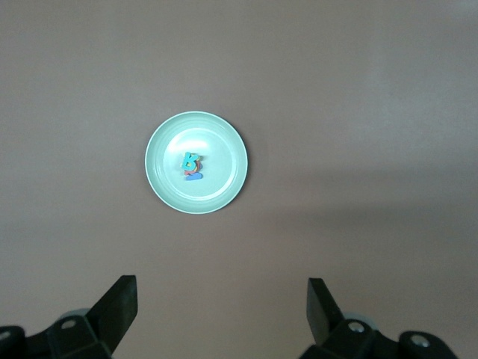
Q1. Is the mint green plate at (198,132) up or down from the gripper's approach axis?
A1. Up

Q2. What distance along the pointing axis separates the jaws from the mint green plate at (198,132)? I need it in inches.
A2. About 16.7in

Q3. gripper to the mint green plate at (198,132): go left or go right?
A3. Left

